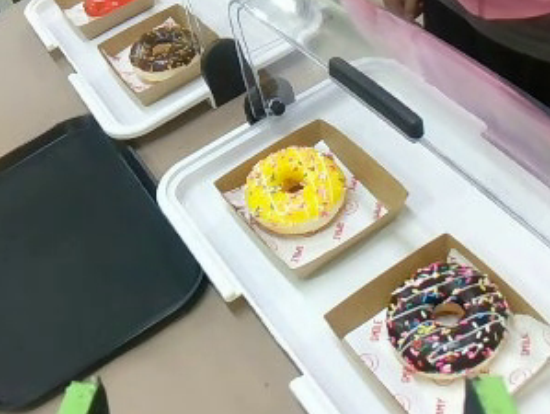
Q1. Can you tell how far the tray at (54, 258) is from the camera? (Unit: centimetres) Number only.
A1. 66.4

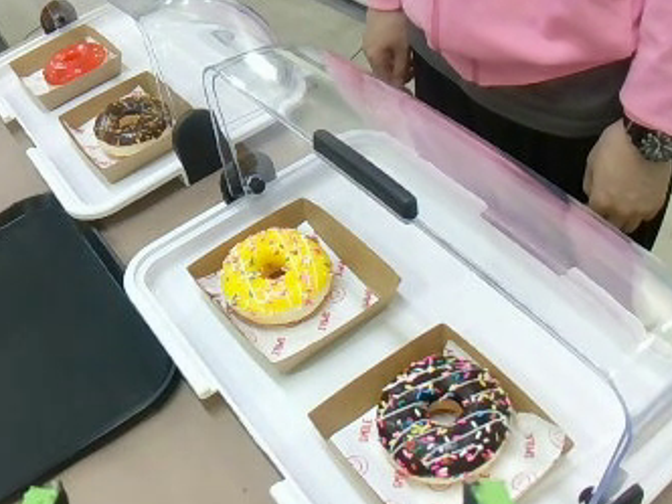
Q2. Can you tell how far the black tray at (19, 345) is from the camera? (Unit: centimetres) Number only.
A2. 63.4

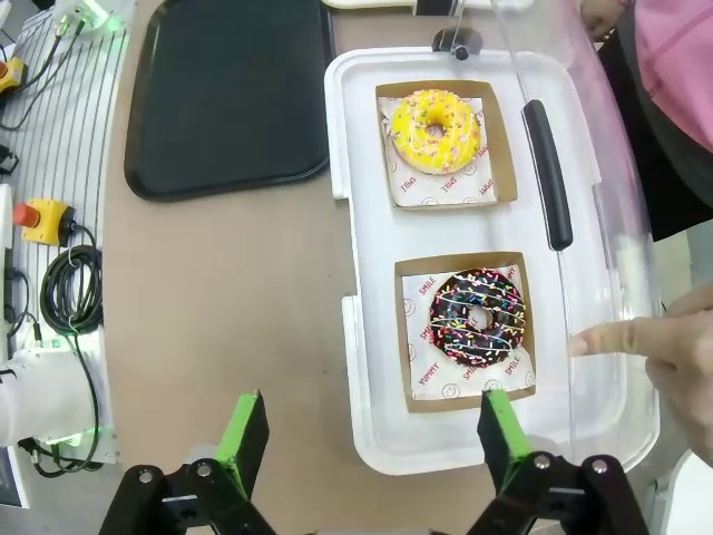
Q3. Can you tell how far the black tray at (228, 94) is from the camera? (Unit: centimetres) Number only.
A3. 43.7

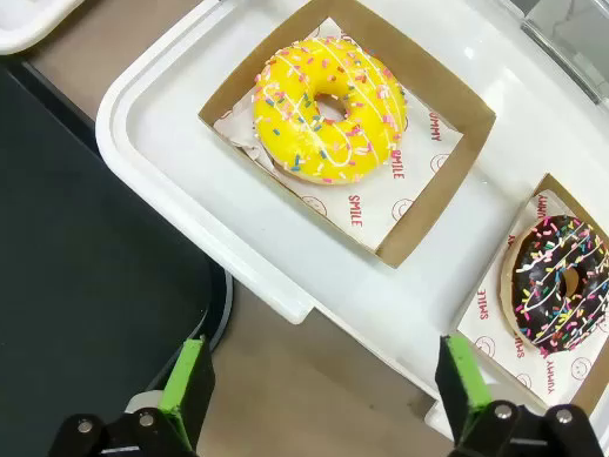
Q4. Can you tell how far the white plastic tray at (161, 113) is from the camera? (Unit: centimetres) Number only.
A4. 24.8

